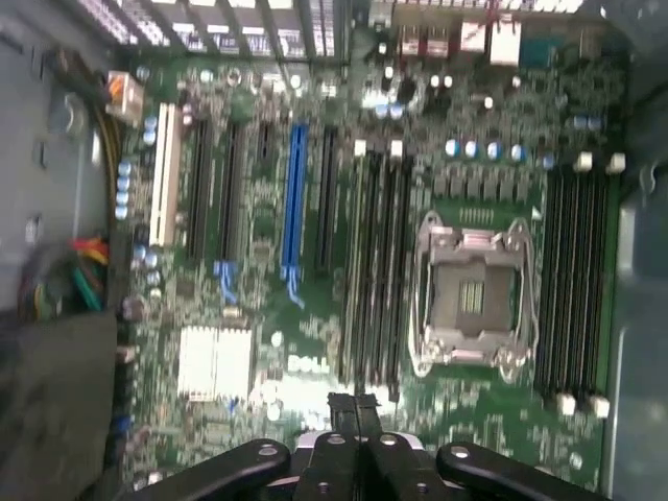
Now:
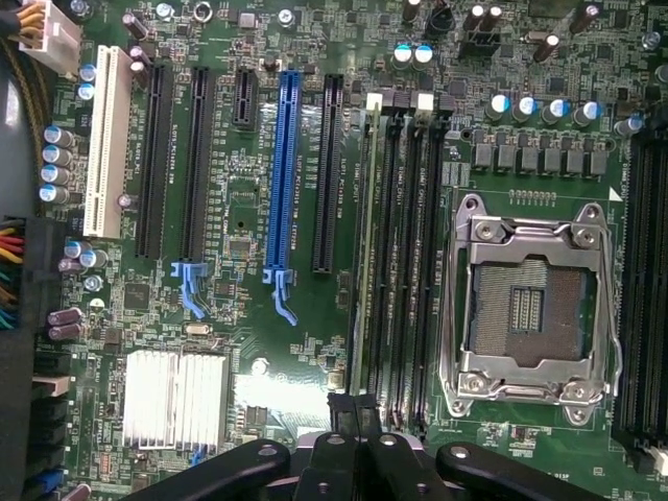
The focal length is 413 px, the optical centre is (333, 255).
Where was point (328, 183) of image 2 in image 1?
[327, 204]
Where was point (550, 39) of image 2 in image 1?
[487, 101]
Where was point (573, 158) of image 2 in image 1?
[504, 187]
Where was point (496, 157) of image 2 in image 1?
[449, 186]
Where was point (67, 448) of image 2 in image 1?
[133, 400]
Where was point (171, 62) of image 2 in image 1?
[211, 115]
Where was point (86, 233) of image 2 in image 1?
[151, 242]
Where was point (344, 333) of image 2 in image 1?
[339, 314]
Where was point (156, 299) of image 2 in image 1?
[200, 289]
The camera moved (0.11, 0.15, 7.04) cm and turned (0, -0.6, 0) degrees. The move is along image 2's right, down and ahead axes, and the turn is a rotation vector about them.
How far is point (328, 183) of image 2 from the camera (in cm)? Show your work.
In image 1: (327, 204)
Lens distortion: small
Without the rotation = (327, 204) rotated by (0, 0.6, 0) degrees = (331, 204)
Disparity in y = 204 - 183 = 21 px
Pixels from centre = 204 - 255 = -51 px
Depth = (focal length * move down - pixels from centre * move ahead) / disparity = (413 * 0.15 - (-51) * 7.04) / 21 = (61.95 - (-359.04)) / 21 = 420.99 / 21 = 20.0 cm
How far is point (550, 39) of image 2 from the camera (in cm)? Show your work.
In image 1: (487, 101)
Lens distortion: small
Without the rotation = (487, 101) rotated by (0, 0.6, 0) degrees = (492, 100)
Disparity in y = 100 - 39 = 61 px
Pixels from centre = 100 - 255 = -155 px
Depth = (focal length * move down - pixels from centre * move ahead) / disparity = (413 * 0.15 - (-155) * 7.04) / 61 = (61.95 - (-1091.2)) / 61 = 1153.15 / 61 = 18.9 cm
